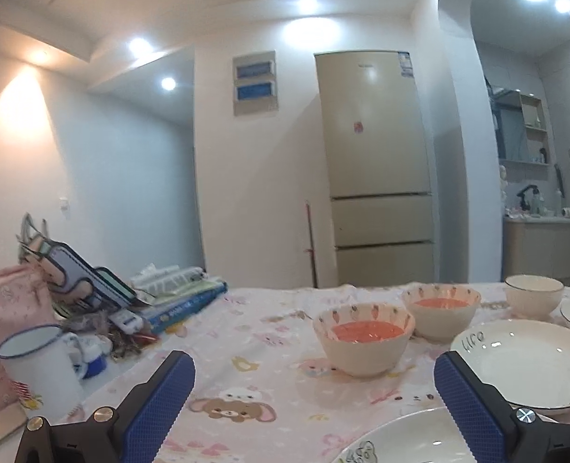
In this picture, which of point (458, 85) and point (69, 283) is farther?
point (458, 85)

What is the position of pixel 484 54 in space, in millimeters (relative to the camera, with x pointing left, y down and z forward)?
(-1537, -1538, 1616)

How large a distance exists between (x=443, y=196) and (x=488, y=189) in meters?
0.394

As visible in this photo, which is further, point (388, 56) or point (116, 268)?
point (116, 268)

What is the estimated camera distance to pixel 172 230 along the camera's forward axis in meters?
3.647

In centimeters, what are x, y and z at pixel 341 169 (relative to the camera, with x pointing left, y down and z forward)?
(-26.9, -31.0, 138.4)

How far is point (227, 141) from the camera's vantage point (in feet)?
6.435

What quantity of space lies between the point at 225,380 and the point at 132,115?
3.526 meters

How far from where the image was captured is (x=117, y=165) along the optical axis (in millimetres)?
2707

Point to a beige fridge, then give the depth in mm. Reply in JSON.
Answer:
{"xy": [376, 163], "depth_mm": 1354}

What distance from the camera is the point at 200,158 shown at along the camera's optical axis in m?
1.998

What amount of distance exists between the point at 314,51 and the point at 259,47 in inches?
16.31

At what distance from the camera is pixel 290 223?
1.921m

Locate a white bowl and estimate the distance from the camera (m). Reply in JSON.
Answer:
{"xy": [533, 295], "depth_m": 0.310}

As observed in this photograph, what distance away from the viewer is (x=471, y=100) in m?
1.297

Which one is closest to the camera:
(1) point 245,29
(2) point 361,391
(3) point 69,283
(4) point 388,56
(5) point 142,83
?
(2) point 361,391

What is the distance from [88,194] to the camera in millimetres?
2279

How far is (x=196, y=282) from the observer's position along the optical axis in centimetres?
65.9

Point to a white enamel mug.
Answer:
[40,370]

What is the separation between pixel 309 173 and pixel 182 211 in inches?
101.91
